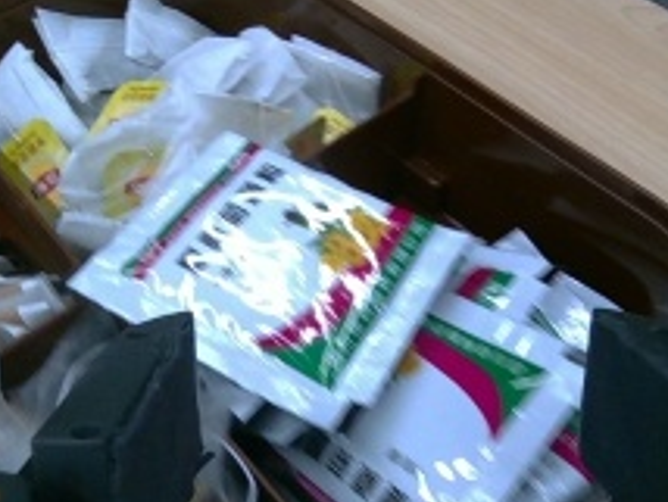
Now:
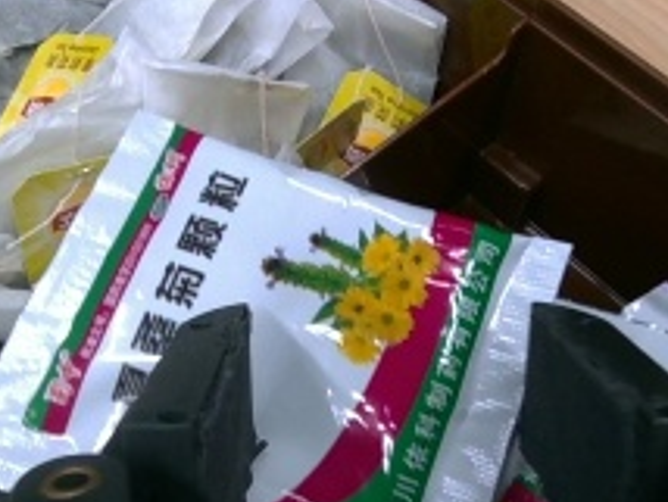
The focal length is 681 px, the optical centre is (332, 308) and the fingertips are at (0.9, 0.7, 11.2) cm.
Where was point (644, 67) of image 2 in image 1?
[513, 108]
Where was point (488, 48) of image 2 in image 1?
[403, 89]
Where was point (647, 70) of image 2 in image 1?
[515, 109]
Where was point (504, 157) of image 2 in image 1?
[422, 165]
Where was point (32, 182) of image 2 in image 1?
[119, 157]
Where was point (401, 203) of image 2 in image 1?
[365, 194]
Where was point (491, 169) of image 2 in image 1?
[414, 174]
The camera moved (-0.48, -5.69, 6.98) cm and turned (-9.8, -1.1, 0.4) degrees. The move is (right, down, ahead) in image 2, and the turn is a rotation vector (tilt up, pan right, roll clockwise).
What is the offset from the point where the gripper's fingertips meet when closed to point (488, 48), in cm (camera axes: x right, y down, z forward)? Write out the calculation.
Match in image 1: (403, 89)
Lens distortion: small
Without the rotation = (403, 89) rotated by (9.8, 1.1, -0.4) degrees = (420, -50)
Parallax in y = -50 - 48 = -98 px
Pixels from centre = -50 - 308 = -358 px
Depth = (focal length * move down - pixels from centre * move ahead) / parallax = (681 * (-5.69) - (-358) * 6.98) / (-98) = (-3874.89 - (-2498.84)) / (-98) = -1376.05 / (-98) = 14.0 cm
Right of the camera = (x - centre x) * depth / focal length = (488 - 332) * 14.0 / 681 = 3.2 cm
Down from the camera = (y - centre y) * depth / focal length = (48 - 308) * 14.0 / 681 = -5.3 cm
Offset = (right, down, depth) - fingertips = (3.2, -5.3, 14.0) - (0.9, 0.7, 11.2) = (2.3, -6.0, 2.8) cm
Between the fingers? no
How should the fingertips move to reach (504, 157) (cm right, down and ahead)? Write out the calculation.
Match in image 1: (422, 165)
Lens distortion: small
Without the rotation = (422, 165) rotated by (9.8, 1.1, -0.4) degrees = (439, 36)
Parallax in y = 36 - 157 = -121 px
Pixels from centre = 36 - 308 = -272 px
Depth = (focal length * move down - pixels from centre * move ahead) / parallax = (681 * (-5.69) - (-272) * 6.98) / (-121) = (-3874.89 - (-1898.56)) / (-121) = -1976.33 / (-121) = 16.3 cm
Right of the camera = (x - centre x) * depth / focal length = (504 - 332) * 16.3 / 681 = 4.1 cm
Down from the camera = (y - centre y) * depth / focal length = (157 - 308) * 16.3 / 681 = -3.6 cm
Offset = (right, down, depth) - fingertips = (4.1, -3.6, 16.3) - (0.9, 0.7, 11.2) = (3.2, -4.3, 5.1) cm
Between the fingers? no
